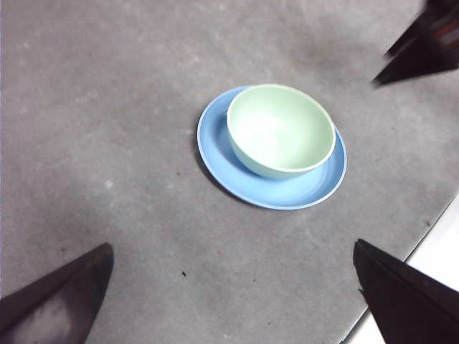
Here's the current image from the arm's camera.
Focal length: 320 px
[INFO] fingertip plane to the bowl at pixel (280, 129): 35.2 cm
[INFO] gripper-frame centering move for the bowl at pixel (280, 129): 6.4 cm to the right and 3.4 cm down
